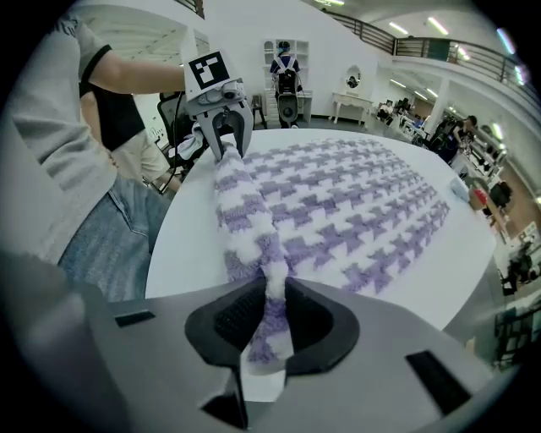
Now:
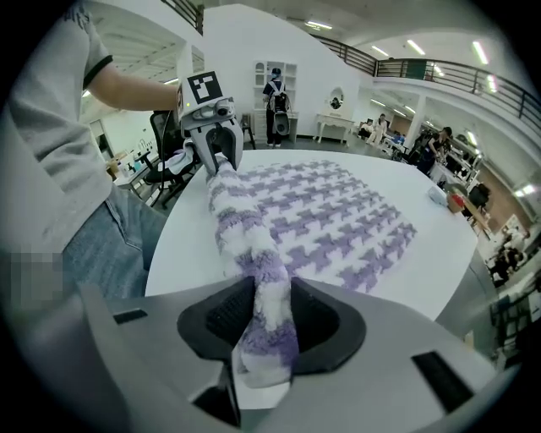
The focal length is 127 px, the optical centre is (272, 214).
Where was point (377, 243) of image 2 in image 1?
[389, 240]
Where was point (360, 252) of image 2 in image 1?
[369, 249]
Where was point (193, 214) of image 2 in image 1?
[193, 200]
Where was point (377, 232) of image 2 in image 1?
[392, 227]
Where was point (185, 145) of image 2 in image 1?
[194, 129]
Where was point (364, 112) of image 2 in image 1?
[383, 92]
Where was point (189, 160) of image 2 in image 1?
[199, 144]
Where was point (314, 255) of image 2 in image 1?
[314, 249]
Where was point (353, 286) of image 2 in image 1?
[360, 286]
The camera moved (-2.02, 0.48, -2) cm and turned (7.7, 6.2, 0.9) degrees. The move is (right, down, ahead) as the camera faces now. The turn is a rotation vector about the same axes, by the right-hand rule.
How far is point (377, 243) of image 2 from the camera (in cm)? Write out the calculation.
Same point in image 1: (389, 240)
Lens distortion: too large to triangulate
Estimated depth ≈ 17.4 cm
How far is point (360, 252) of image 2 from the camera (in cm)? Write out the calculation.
Same point in image 1: (369, 249)
Lens distortion: too large to triangulate
Estimated depth ≈ 16.4 cm
